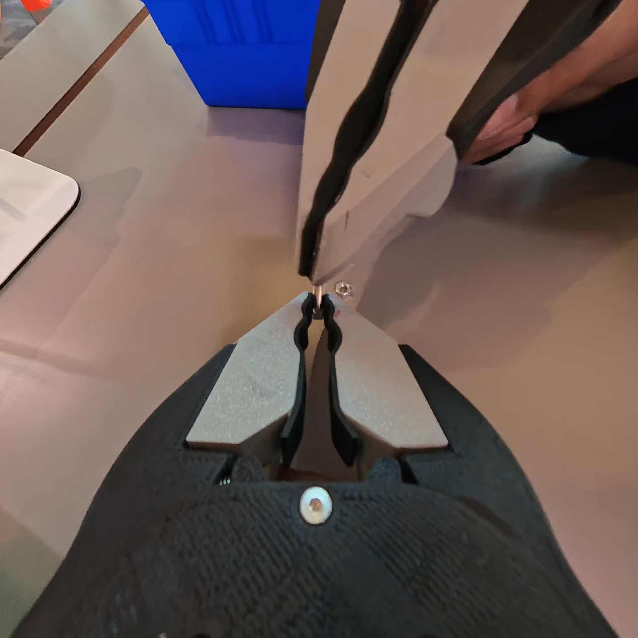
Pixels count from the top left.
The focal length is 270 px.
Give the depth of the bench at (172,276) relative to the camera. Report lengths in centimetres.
20.5 cm

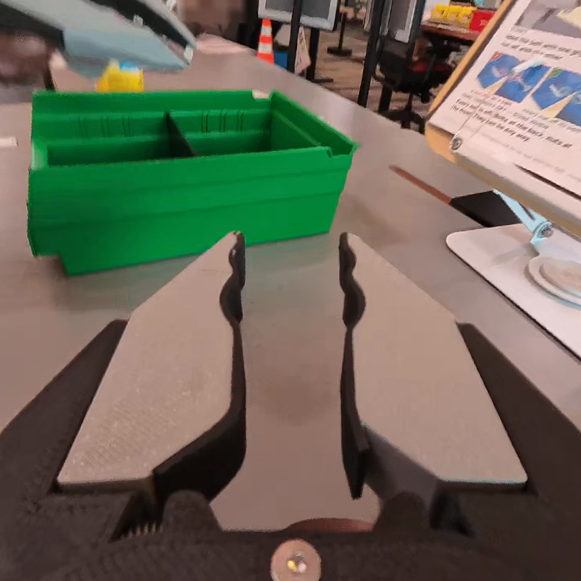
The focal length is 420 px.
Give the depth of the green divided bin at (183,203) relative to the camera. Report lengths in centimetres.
36.4 cm

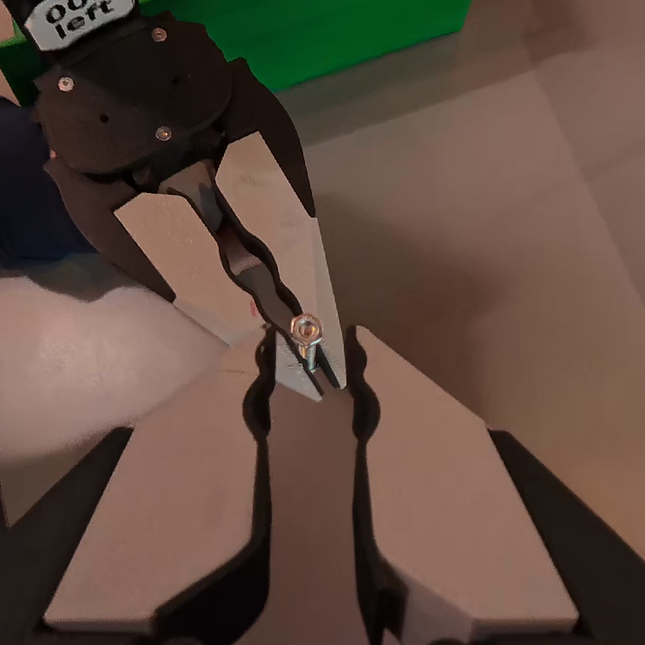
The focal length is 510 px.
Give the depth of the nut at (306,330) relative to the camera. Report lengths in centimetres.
17.3 cm

